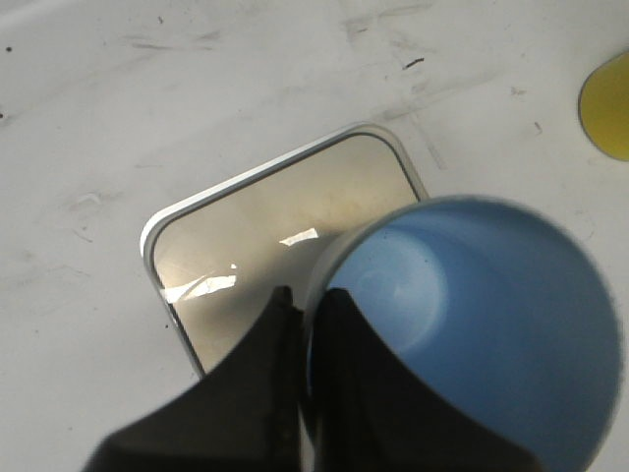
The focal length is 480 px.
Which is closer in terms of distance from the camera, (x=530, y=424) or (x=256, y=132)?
(x=530, y=424)

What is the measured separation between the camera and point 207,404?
7.0 centimetres

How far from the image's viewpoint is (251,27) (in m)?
0.28

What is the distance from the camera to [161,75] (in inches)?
10.82

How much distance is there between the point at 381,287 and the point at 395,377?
11.5cm

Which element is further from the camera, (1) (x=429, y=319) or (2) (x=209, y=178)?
(2) (x=209, y=178)

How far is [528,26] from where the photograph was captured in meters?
0.31

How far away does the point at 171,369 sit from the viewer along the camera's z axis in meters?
0.26

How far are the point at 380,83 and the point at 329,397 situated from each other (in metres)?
0.23

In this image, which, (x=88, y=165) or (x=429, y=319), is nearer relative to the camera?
(x=429, y=319)

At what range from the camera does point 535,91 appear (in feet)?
1.00

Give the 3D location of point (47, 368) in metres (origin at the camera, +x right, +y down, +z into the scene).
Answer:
(-0.139, 0.080, 0.253)

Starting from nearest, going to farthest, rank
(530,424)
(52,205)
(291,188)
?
(530,424), (291,188), (52,205)

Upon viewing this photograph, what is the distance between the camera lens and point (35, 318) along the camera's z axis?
10.01 inches

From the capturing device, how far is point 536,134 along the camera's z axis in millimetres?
301

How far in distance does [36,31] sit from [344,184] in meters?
0.19

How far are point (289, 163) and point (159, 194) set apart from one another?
3.14 inches

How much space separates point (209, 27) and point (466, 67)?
15.7 centimetres

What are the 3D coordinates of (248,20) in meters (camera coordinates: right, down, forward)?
(-0.039, -0.114, 0.284)

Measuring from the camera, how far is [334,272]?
18.7 cm

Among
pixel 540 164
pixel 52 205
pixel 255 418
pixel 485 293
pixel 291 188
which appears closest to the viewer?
pixel 255 418

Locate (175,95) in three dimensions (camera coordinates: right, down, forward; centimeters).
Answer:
(-7.9, -6.7, 27.4)

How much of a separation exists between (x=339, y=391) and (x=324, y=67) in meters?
0.24
